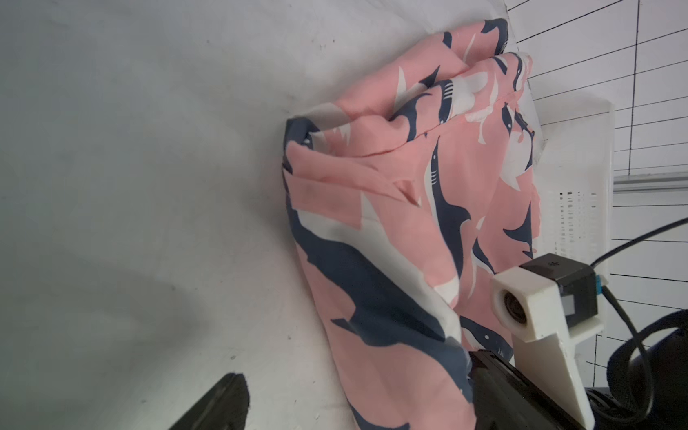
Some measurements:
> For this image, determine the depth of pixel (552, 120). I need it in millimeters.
555 mm
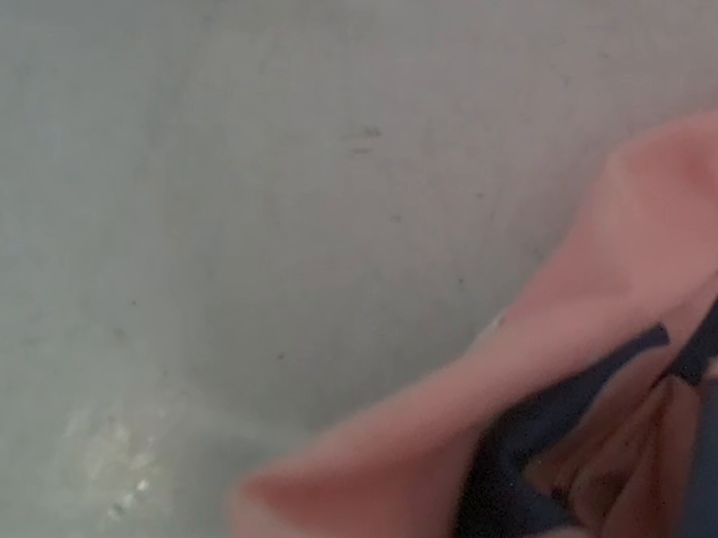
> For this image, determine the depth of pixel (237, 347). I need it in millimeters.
102 mm
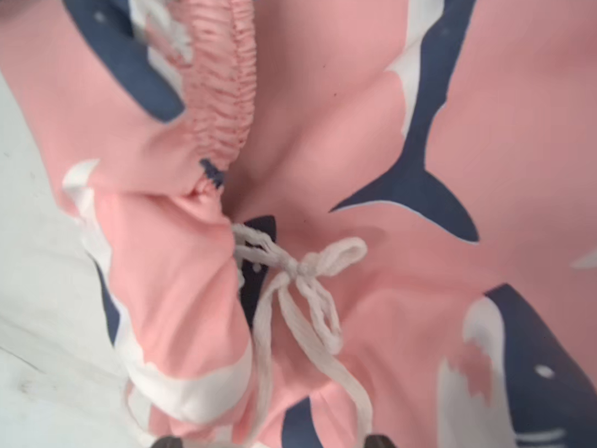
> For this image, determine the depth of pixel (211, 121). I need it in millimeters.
103 mm
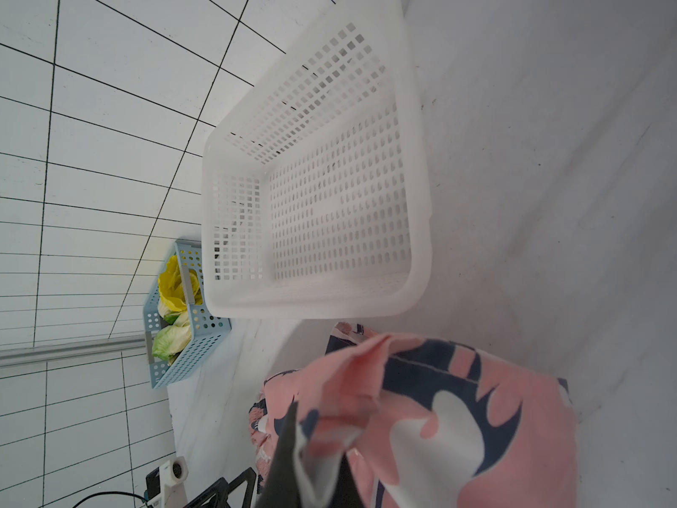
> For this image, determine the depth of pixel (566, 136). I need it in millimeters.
240 mm
